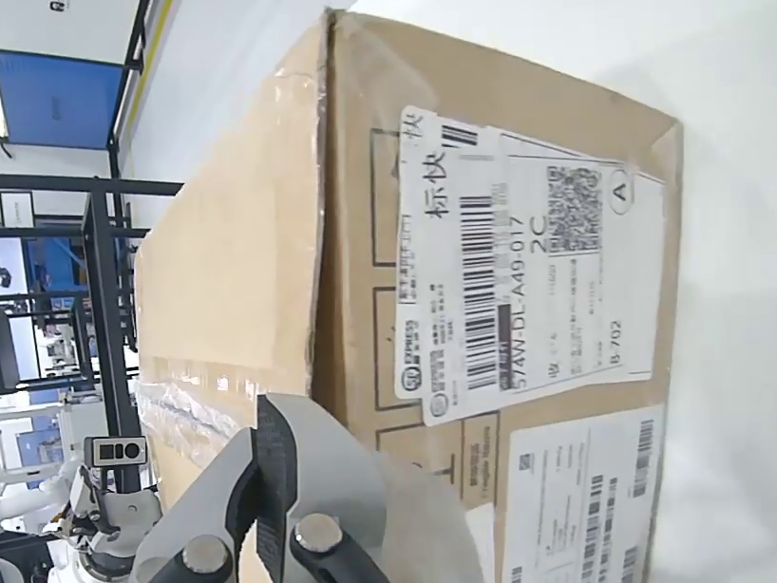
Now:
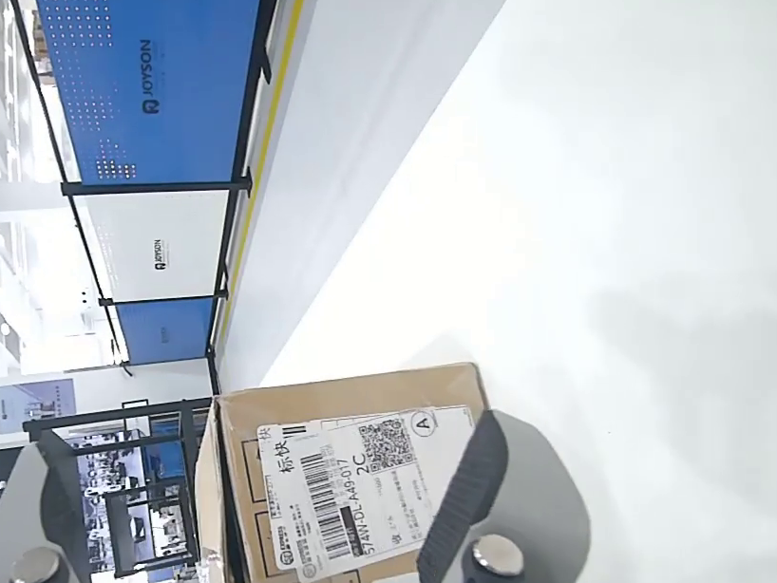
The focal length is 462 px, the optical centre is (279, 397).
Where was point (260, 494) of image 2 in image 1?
[388, 251]
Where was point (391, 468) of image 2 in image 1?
[572, 253]
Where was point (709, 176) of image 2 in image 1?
out of view
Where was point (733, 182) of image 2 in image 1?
out of view
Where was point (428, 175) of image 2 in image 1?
out of view
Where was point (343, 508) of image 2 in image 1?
[502, 306]
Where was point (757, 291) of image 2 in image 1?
out of view
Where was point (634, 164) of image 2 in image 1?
out of view
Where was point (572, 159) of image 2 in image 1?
out of view
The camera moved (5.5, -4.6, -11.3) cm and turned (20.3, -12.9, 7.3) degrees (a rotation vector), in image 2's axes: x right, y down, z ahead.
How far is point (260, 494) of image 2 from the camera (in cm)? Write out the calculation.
In image 1: (388, 251)
Lens distortion: small
Without the rotation = (388, 251) rotated by (-20.3, 12.9, -7.3) degrees = (487, 395)
Shift in x = 487 − 260 = 227 px
Pixels from centre = 487 − 279 = 208 px
Depth = (focal length × move right − pixels from centre × move ahead) / shift = (462 × 5.5 − 208 × (-11.3)) / 227 = (2541 − (-2350.4)) / 227 = 4891.4 / 227 = 21.5 cm
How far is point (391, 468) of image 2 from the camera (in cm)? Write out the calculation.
In image 1: (572, 253)
Lens distortion: too large to triangulate
Depth ≈ 23.1 cm
